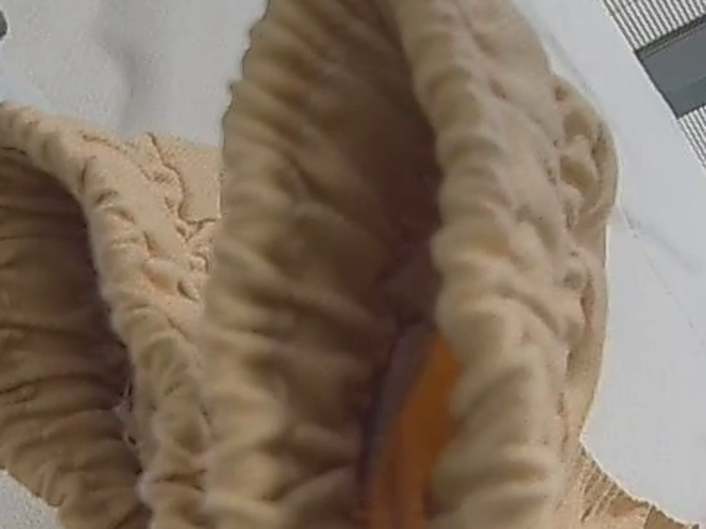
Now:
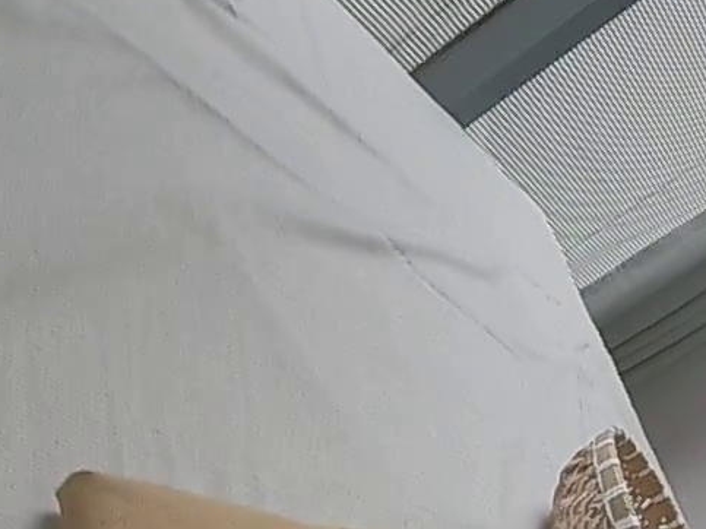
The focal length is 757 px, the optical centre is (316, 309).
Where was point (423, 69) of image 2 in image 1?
[647, 51]
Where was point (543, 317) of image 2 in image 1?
out of view
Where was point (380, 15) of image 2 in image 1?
out of view
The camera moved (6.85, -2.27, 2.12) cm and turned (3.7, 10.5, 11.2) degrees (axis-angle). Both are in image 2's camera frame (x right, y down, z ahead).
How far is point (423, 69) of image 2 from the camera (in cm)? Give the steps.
Same point in image 1: (647, 51)
Lens distortion: too large to triangulate
Estimated depth ~ 146.9 cm
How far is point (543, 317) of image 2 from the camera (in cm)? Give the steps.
Same point in image 1: out of view, so can't triangulate
Estimated depth ~ 103.4 cm
